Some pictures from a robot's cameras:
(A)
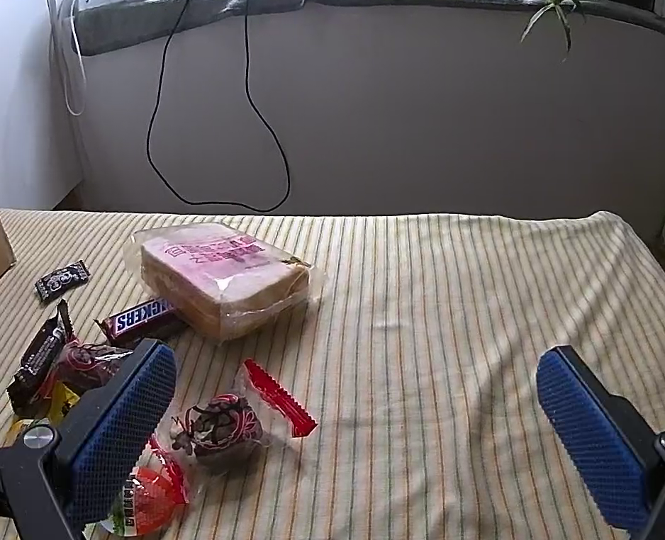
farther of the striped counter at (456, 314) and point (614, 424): The striped counter at (456, 314).
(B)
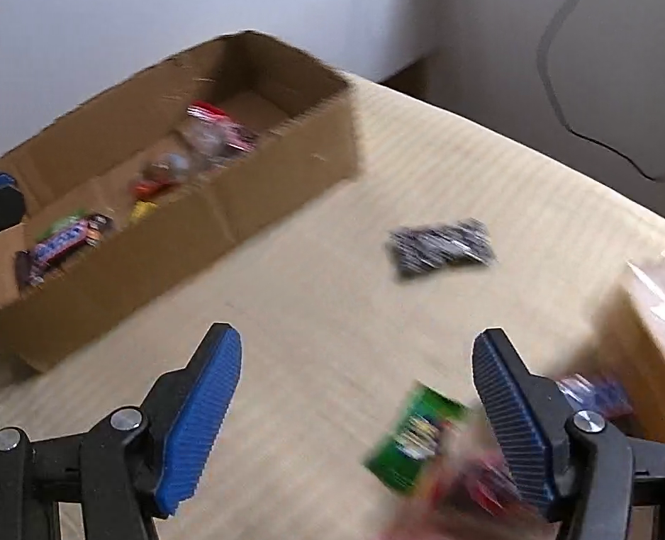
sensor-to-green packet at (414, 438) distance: 17.7 cm.
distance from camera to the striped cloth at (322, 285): 23.5 cm.
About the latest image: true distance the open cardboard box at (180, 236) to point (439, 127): 19.8 cm.
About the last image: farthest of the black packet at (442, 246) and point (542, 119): Point (542, 119).
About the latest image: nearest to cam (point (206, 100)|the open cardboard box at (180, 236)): The open cardboard box at (180, 236).
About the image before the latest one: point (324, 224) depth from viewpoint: 38.9 cm.
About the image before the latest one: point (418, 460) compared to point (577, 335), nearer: Point (418, 460).
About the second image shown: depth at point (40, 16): 25.0 cm.
